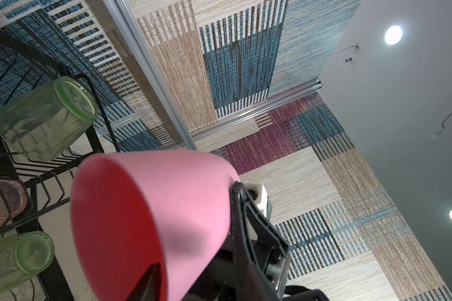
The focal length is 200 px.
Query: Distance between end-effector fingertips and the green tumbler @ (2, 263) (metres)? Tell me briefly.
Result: It's 0.366 m.
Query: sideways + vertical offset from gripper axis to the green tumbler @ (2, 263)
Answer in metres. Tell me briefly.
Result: Move the gripper 0.295 m left and 0.168 m down.
